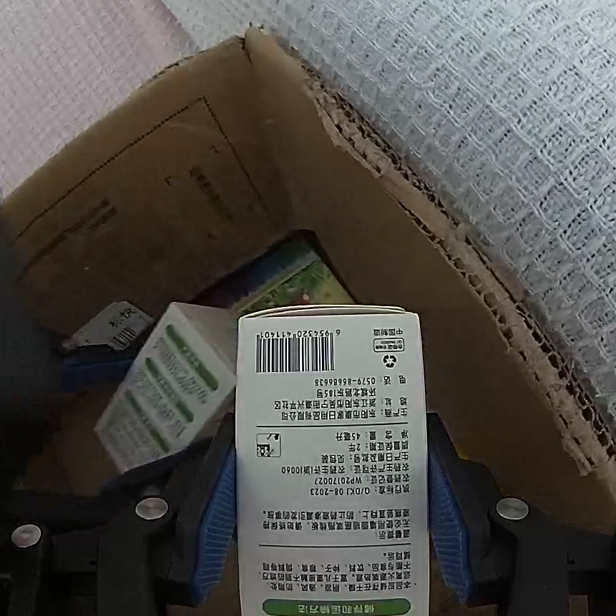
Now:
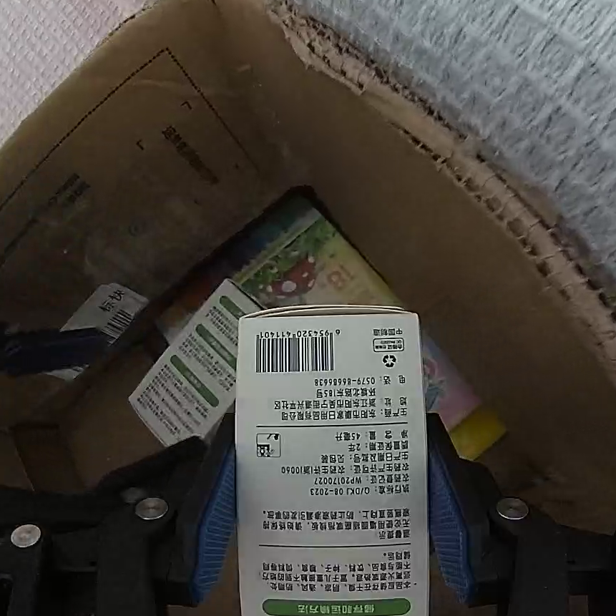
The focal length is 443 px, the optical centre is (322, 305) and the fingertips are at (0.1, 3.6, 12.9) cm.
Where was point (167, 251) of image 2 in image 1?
[178, 277]
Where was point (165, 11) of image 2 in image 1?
[207, 63]
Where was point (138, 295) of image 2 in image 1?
[145, 314]
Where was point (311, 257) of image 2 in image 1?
[306, 295]
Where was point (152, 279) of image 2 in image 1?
[160, 301]
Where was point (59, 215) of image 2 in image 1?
[86, 235]
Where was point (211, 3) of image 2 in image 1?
[247, 61]
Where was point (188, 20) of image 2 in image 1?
[225, 73]
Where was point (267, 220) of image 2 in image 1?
[270, 257]
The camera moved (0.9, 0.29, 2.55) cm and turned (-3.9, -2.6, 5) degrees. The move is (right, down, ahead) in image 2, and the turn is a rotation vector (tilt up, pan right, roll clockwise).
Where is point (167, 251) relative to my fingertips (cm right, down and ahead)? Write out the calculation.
Same point in image 1: (178, 277)
Lens distortion: small
Corrected for the turn = (178, 277) rotated by (3.9, 2.6, -5) degrees = (196, 259)
Disparity in x = 196 − 167 = 29 px
Pixels from centre = 196 − 322 = -126 px
Depth = (focal length × move right − pixels from centre × move ahead) / disparity = (443 × 0.9 − (-126) × 2.55) / 29 = (398.7 − (-321.3)) / 29 = 720 / 29 = 24.8 cm
Right of the camera ≈ -9.1 cm
Down from the camera ≈ -3.2 cm
From the fingertips = (right, down, depth) − fingertips = (-9.1, -3.2, 24.8) − (0.1, 3.6, 12.9) = (-9.2, -6.8, 11.9) cm
Is that point where the fingertips would close? no
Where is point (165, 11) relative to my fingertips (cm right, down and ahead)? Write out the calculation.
Same point in image 1: (207, 63)
Lens distortion: too large to triangulate
Depth ≈ 13.8 cm
Right of the camera ≈ -6.2 cm
Down from the camera ≈ -11.6 cm
From the fingertips = (right, down, depth) − fingertips = (-6.2, -11.6, 13.8) − (0.1, 3.6, 12.9) = (-6.3, -15.2, 0.9) cm
Is that point where the fingertips would close? no
